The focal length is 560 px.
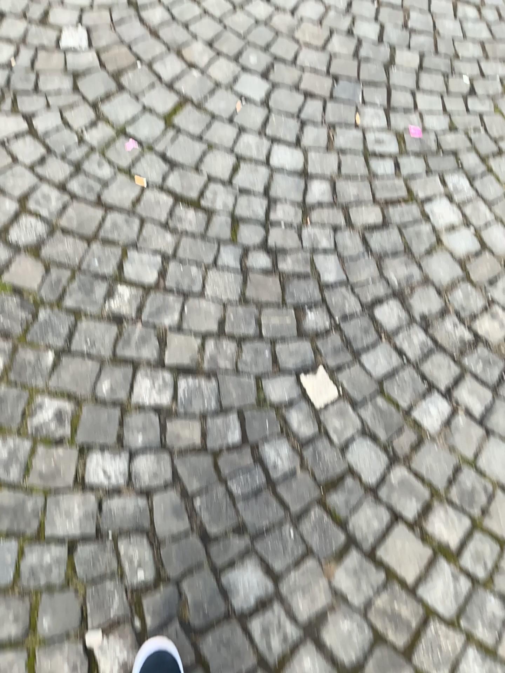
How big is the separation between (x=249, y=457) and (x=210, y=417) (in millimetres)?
130

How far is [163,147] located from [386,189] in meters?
0.68

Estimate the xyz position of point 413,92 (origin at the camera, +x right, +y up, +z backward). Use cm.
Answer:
(54, 80, -187)

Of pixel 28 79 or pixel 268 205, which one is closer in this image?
pixel 268 205

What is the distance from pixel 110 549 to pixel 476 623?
0.78 metres

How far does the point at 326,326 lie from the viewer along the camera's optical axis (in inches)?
57.2

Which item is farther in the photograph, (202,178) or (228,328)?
(202,178)

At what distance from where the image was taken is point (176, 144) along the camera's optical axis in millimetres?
1660

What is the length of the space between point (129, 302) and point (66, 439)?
0.37 meters

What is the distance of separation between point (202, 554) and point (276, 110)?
4.32 ft

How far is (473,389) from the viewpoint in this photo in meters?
1.43

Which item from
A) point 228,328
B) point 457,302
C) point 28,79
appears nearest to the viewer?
point 228,328

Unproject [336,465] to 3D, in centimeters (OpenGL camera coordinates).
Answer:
(20, -31, -129)

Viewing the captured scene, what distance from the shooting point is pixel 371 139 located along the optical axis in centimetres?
176

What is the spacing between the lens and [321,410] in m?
1.35

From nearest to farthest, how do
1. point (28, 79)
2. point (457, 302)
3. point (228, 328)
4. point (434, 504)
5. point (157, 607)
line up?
1. point (157, 607)
2. point (434, 504)
3. point (228, 328)
4. point (457, 302)
5. point (28, 79)

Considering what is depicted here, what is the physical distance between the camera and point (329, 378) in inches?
54.6

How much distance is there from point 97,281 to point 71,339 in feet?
0.57

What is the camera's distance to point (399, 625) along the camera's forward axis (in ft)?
3.80

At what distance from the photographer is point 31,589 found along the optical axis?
3.66ft

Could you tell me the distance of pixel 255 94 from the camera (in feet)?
5.83

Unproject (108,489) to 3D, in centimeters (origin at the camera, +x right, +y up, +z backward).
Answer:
(-31, -34, -121)

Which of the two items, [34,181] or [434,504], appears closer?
[434,504]
